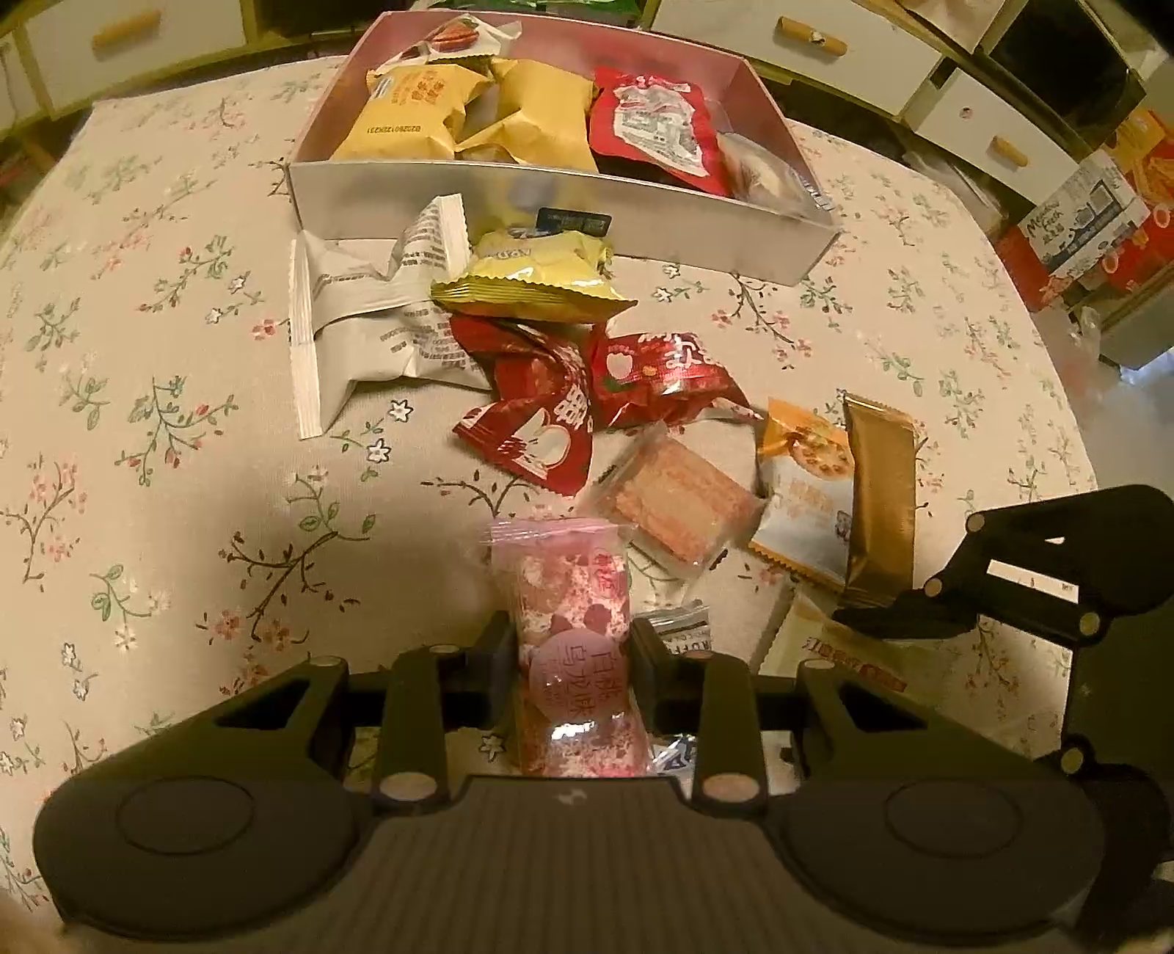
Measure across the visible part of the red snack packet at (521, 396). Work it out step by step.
Actual size ≈ 5.3 cm
Edges: (520, 325), (524, 479)
Size in the image = √((524 − 520)² + (479 − 325)²) = 154 px
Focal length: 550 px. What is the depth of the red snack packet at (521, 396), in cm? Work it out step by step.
Depth = focal length × actual size / size in the image = 550 × 5.3 / 154 = 18.9 cm
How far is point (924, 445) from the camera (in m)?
0.239
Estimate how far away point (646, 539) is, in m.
0.180
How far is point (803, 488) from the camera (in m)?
0.194
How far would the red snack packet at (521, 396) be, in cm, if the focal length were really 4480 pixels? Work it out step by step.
Depth = focal length × actual size / size in the image = 4480 × 5.3 / 154 = 154.2 cm
